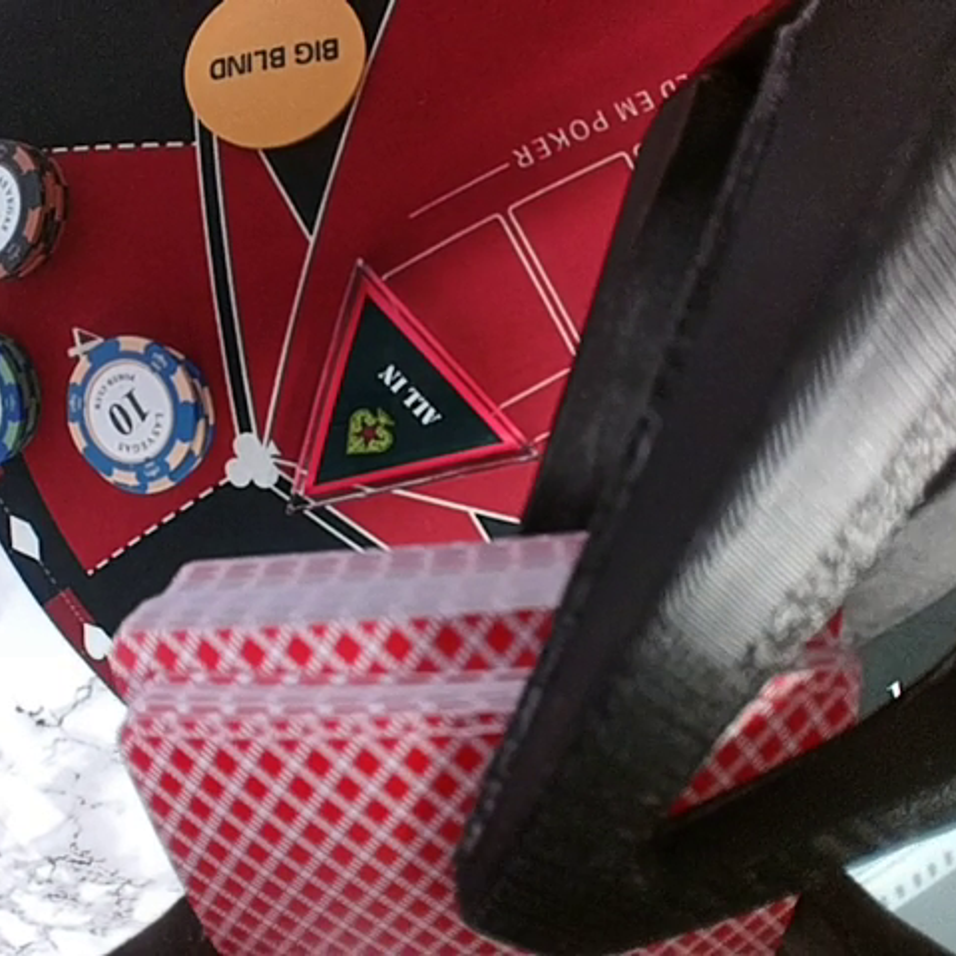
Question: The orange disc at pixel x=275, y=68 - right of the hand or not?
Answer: no

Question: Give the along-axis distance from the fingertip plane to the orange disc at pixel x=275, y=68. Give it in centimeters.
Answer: Estimated 11 centimeters.

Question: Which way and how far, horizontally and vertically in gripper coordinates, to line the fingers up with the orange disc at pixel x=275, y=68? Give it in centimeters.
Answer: It's 6 centimeters to the left and 13 centimeters up.

